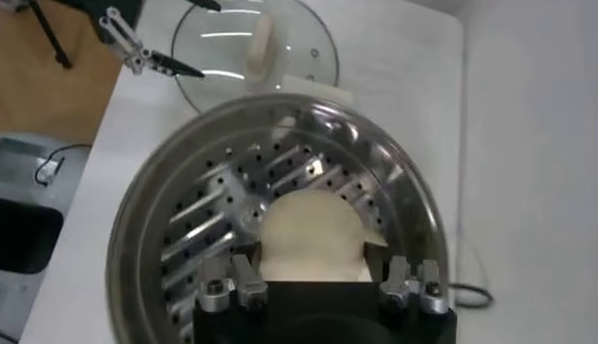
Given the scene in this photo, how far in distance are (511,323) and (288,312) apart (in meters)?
0.414

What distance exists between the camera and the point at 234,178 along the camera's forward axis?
14.02 inches

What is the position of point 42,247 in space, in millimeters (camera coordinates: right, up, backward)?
(-664, -196, -842)

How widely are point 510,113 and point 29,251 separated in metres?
1.111

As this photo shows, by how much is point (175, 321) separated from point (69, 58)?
4.356ft

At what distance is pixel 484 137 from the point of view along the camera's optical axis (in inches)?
21.99

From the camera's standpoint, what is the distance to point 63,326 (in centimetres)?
41.7

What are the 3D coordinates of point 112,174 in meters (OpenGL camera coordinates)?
(-0.271, -0.004, -0.474)

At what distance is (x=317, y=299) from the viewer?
15.1 centimetres

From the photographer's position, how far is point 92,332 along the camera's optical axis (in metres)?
0.421

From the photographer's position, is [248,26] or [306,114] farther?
[248,26]

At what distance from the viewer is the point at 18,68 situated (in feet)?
3.927

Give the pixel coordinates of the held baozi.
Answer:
(309, 235)

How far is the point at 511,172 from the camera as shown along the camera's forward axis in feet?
1.584

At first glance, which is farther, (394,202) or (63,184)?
(63,184)

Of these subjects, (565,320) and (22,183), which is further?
(22,183)

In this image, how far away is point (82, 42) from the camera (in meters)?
1.264

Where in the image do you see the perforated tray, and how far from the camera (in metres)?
(203, 222), 0.340 metres

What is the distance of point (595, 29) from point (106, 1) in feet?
1.845
